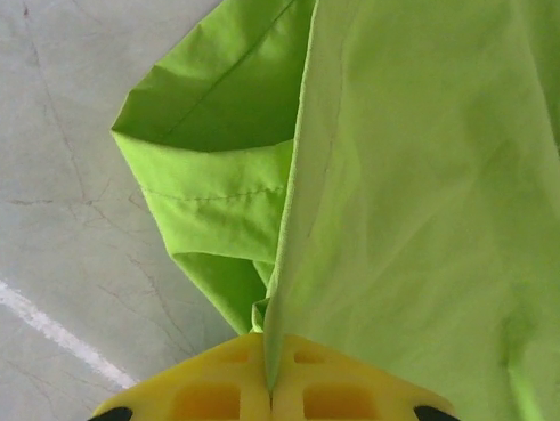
How far away from the viewer does the spot at pixel (532, 269) sit?
(1) 12.9 cm
(2) 7.1 cm
(3) 23.3 cm
(4) 3.9 cm
Answer: 3
Pick the nearer of the spot at pixel (81, 169) and the spot at pixel (433, 18).
(1) the spot at pixel (81, 169)
(2) the spot at pixel (433, 18)
Answer: 1
Check whether the distance from the camera to the spot at pixel (170, 358) exceeds 32 cm.
(1) No
(2) Yes
Answer: 1
Can you tell if the spot at pixel (529, 280) is closer to the camera than the spot at pixel (398, 89)?
(1) No
(2) Yes
Answer: 1
What's the depth to the spot at pixel (120, 224)?
(1) 41.1 cm
(2) 25.5 cm
(3) 66.2 cm
(4) 15.9 cm
Answer: 4
